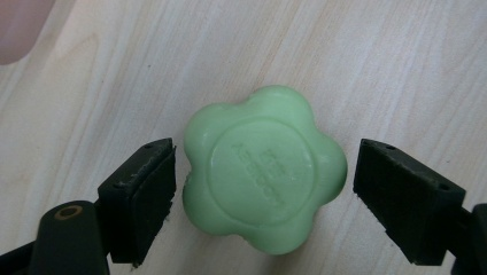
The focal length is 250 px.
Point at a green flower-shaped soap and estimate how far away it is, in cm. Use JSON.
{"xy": [264, 169], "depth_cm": 8.8}
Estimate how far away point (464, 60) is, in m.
0.121
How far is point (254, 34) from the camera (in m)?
0.123
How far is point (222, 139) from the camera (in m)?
0.089
